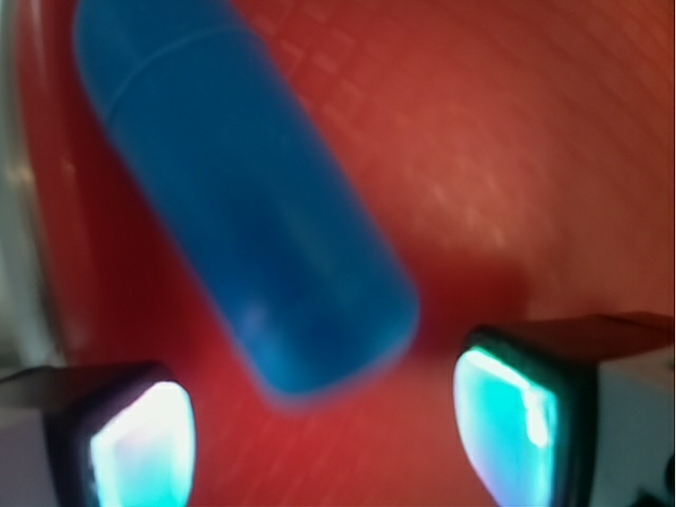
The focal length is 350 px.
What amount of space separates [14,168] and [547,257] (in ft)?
0.46

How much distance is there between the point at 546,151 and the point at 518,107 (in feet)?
0.04

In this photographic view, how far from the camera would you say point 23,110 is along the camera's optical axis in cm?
7.8

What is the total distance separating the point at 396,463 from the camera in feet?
0.31

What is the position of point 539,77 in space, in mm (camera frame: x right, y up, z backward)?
(56, 46, -84)

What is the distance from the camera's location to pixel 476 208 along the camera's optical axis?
88 millimetres

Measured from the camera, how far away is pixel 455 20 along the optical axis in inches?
3.23

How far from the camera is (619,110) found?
8.5cm

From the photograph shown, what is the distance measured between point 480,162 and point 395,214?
25 millimetres

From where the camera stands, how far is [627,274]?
9.1cm

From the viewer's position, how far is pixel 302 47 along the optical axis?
0.269ft

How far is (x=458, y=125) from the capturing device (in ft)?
0.28

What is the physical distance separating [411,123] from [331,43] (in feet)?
0.09

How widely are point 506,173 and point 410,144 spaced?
0.086 ft

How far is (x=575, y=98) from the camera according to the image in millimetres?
85

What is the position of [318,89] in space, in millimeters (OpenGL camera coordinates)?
(-1, 41, -83)

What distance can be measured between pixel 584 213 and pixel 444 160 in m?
0.04

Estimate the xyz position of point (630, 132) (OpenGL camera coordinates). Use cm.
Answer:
(8.4, 3.4, -8.6)
